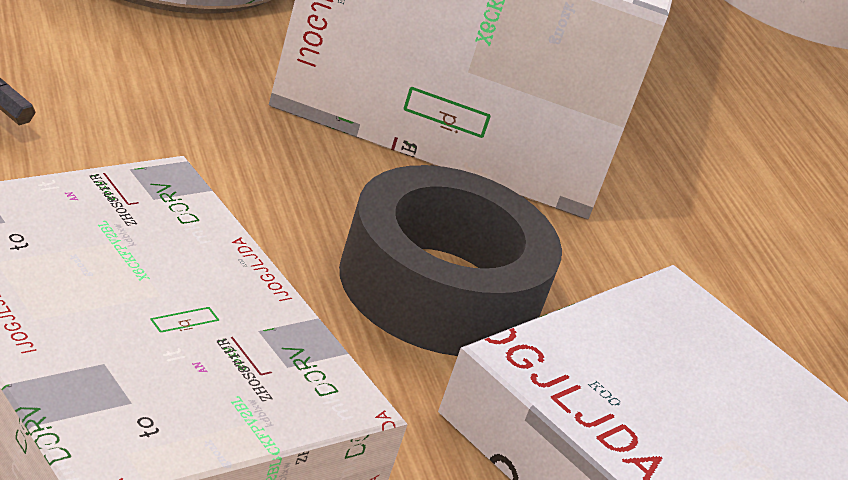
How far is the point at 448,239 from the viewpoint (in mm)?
433

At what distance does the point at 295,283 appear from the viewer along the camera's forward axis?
40.8cm

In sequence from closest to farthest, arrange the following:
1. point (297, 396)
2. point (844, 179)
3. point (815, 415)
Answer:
point (297, 396) → point (815, 415) → point (844, 179)

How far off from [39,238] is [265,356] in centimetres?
5.3

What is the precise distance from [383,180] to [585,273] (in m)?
0.061

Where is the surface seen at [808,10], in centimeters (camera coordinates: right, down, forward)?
(13.0, -7.8, 59.2)

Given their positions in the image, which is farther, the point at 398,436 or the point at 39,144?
the point at 39,144

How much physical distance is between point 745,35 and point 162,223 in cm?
28.3

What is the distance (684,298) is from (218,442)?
13.8 cm

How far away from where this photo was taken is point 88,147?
43.1 centimetres

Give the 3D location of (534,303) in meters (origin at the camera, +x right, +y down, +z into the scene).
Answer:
(0.026, 0.015, 0.404)

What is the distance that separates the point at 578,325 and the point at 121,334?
0.108 meters

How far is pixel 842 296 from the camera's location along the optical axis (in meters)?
0.468

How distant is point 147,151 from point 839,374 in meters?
0.182

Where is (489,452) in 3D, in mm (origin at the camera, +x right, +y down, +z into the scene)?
(14, 45, 374)

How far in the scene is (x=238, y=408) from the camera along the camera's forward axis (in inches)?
12.79

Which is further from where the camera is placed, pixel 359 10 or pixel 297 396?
pixel 359 10

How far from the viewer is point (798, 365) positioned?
400 millimetres

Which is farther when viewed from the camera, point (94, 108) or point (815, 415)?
point (94, 108)

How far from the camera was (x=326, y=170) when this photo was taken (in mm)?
451

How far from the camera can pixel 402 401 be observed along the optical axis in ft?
1.259

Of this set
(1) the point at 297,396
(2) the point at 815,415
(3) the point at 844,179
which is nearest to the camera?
(1) the point at 297,396

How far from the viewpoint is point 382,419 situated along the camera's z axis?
1.093 ft
